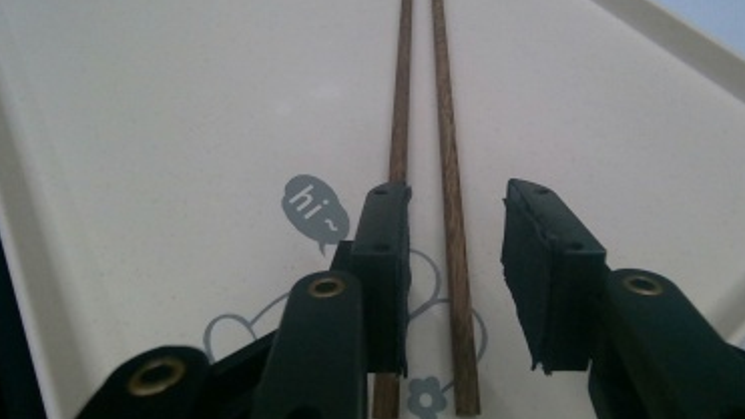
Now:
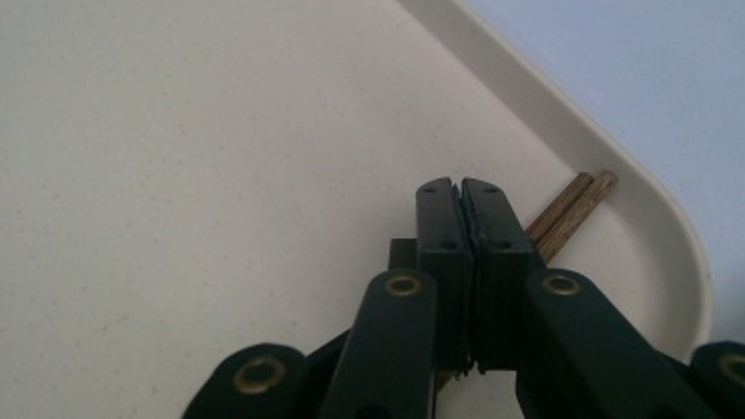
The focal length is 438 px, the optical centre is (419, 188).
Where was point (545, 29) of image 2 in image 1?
[707, 31]
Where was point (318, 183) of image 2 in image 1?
[584, 106]
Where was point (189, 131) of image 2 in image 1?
[498, 76]
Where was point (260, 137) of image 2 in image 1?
[542, 81]
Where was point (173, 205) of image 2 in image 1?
[499, 113]
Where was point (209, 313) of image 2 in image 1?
[537, 169]
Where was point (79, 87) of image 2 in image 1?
[426, 52]
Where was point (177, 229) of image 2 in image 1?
[505, 125]
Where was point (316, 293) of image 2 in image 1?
[599, 162]
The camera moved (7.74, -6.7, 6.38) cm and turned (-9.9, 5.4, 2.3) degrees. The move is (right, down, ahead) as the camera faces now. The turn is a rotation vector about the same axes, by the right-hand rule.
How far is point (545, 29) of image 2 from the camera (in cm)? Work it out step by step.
In image 1: (707, 31)
Lens distortion: small
Corrected for the turn = (707, 31) rotated by (9.9, -5.4, -2.3) degrees = (663, -60)
Disparity in x = 663 − 545 = 118 px
Pixels from centre = 663 − 419 = 244 px
Depth = (focal length × move right − pixels from centre × move ahead) / disparity = (438 × 7.74 − 244 × 6.38) / 118 = (3390.12 − 1556.72) / 118 = 1833.4 / 118 = 15.5 cm
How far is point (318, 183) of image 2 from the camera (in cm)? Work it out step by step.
In image 1: (584, 106)
Lens distortion: small
Corrected for the turn = (584, 106) rotated by (9.9, -5.4, -2.3) degrees = (540, 22)
Disparity in x = 540 − 318 = 222 px
Pixels from centre = 540 − 419 = 121 px
Depth = (focal length × move right − pixels from centre × move ahead) / disparity = (438 × 7.74 − 121 × 6.38) / 222 = (3390.12 − 771.98) / 222 = 2618.14 / 222 = 11.8 cm
